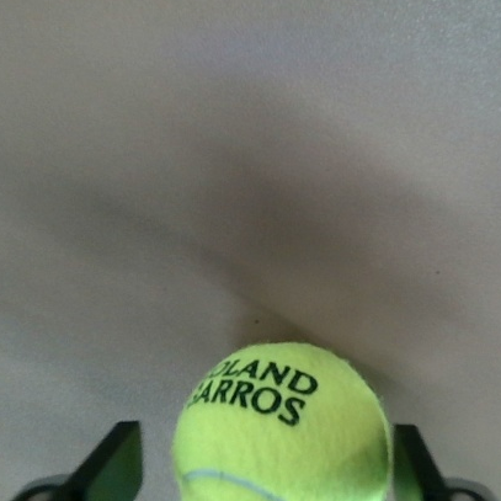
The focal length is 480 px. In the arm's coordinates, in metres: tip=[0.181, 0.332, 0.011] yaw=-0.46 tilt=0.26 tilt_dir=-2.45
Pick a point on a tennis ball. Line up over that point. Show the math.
Tennis ball: pixel (282, 448)
Going straight down, the gripper lands at: (272, 439)
Gap right in the image ≈ 0.010 m
Gap up in the image ≈ 0.027 m
Image right, in the arm's axes = (cos(yaw), sin(yaw)) = (cos(-0.46), sin(-0.46)) = (0.896, -0.444)
Image up, in the arm's axes = (-sin(yaw), cos(yaw)) = (0.444, 0.896)
Move = gap right * image right + gap up * image up = 0.010 * (0.896, -0.444) + 0.027 * (0.444, 0.896) = (0.021, 0.020) m
Target = tip + move = (0.181, 0.332) + (0.021, 0.020) = (0.202, 0.352) m
Length of the move = sqrt(0.021^2 + 0.020^2) = 0.029 m
Lined up already (within 0.02 m)? 0.029 >= 0.02, so no
